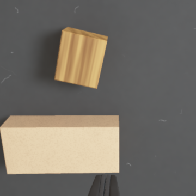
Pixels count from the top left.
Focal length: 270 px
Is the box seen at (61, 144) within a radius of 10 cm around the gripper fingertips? No
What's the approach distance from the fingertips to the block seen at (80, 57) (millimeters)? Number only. 110
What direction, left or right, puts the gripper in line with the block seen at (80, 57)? left
